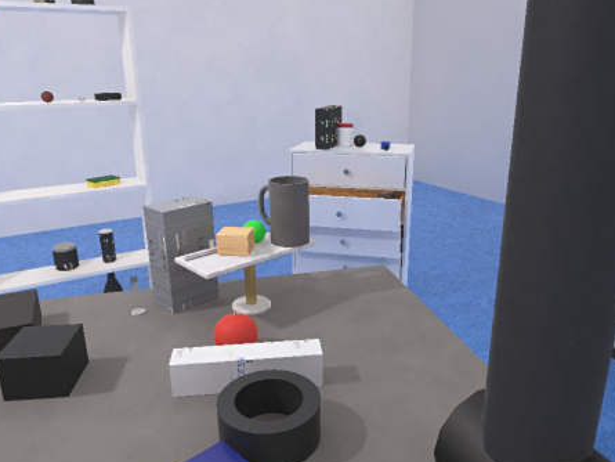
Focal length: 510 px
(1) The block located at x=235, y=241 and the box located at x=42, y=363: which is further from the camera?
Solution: The block.
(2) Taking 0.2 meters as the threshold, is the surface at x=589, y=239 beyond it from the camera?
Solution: Yes.
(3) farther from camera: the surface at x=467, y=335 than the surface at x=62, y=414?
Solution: Yes.
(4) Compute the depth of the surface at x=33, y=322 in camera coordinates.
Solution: 0.756 meters.
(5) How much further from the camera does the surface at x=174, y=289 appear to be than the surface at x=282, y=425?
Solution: 0.337 meters.
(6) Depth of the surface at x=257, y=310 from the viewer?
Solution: 0.860 meters.
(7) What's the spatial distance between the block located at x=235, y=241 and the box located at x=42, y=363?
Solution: 0.315 meters.
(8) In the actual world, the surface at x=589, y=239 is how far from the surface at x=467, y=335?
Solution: 2.005 meters.
